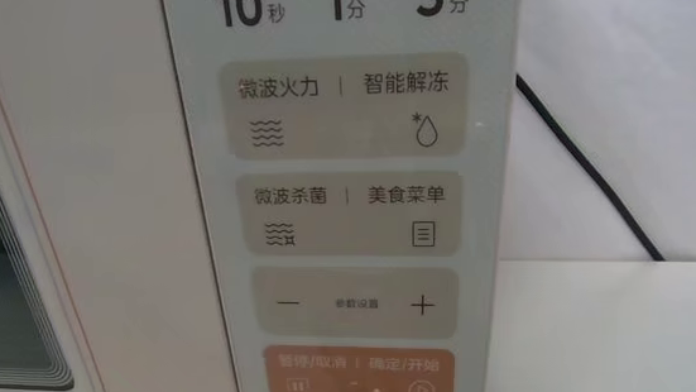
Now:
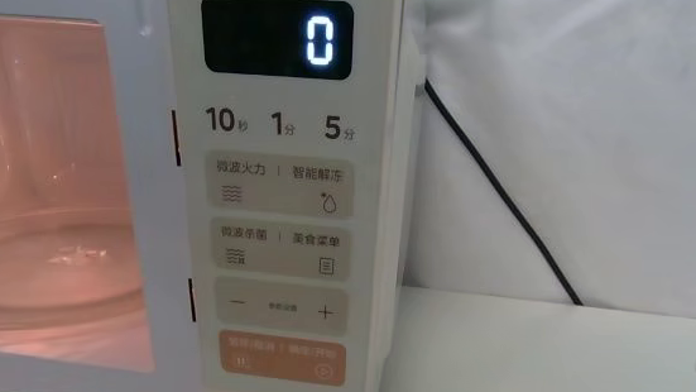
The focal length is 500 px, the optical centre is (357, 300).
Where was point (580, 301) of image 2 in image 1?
[661, 256]
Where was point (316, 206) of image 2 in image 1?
[405, 139]
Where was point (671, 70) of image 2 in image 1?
out of view
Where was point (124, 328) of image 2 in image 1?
hidden
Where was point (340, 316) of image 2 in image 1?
[445, 309]
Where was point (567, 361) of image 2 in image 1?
[673, 331]
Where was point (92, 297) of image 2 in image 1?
hidden
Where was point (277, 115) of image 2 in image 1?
out of view
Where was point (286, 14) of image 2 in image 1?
out of view
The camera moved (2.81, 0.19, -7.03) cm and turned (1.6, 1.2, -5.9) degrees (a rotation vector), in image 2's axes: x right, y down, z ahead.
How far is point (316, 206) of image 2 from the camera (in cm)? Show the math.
In image 1: (405, 139)
Lens distortion: small
Corrected for the turn = (405, 139) rotated by (-1.6, -1.2, 5.9) degrees = (410, 160)
Disparity in x = 410 - 316 = 94 px
Pixels from centre = 410 - 357 = 53 px
Depth = (focal length * move right - pixels from centre * move ahead) / disparity = (500 * 2.81 - 53 * (-7.03)) / 94 = (1405 - (-372.59)) / 94 = 1777.59 / 94 = 18.9 cm
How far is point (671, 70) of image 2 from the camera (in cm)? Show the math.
In image 1: out of view, so can't triangulate
Depth ~ 38.2 cm
